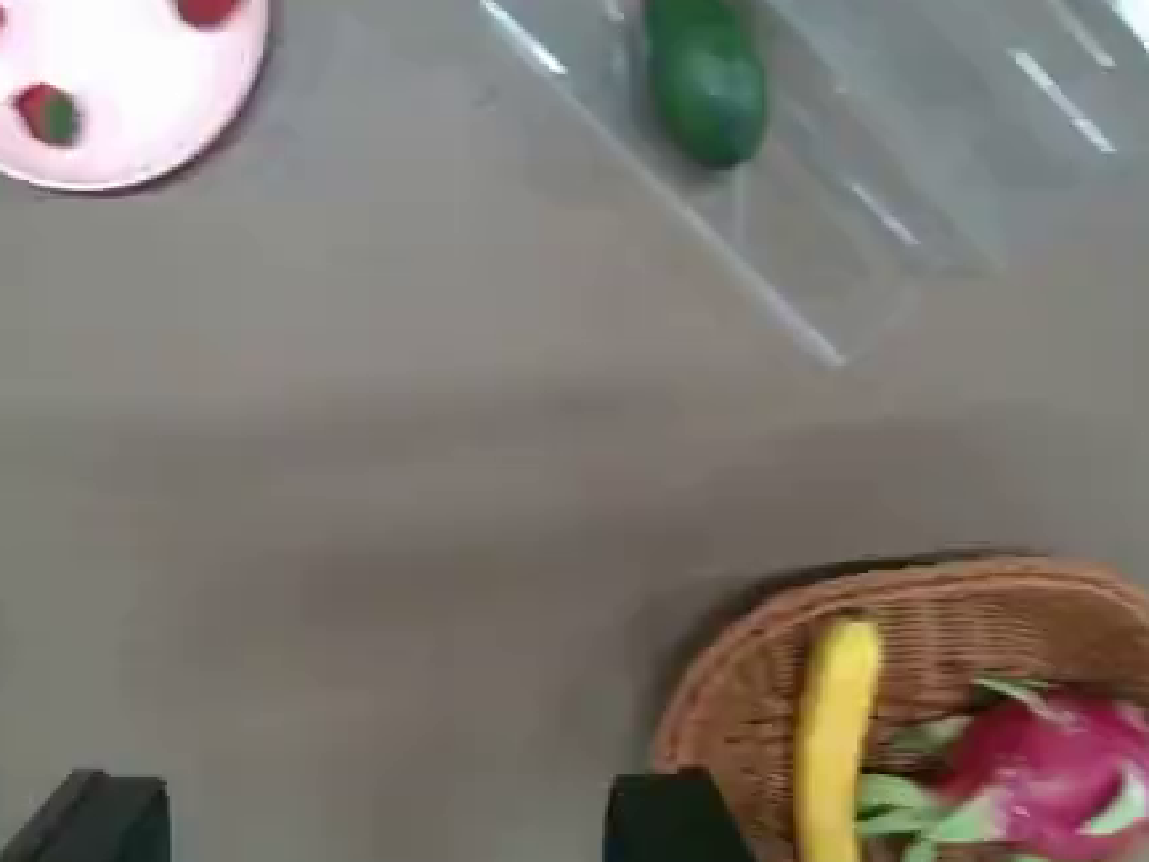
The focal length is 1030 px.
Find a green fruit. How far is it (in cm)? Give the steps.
Location: (699, 51)
Edges: (648, 92), (755, 52)
Size in pixels = sqrt((755 - 648)**2 + (92 - 52)**2) = 114 px
Real size ~ 5.4 cm
Distance from the camera = focal length * real size / size in pixels = 1030 * 5.4 / 114 = 48.8 cm
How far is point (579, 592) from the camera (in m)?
0.65
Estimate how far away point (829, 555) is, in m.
0.65
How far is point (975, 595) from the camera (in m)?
0.62
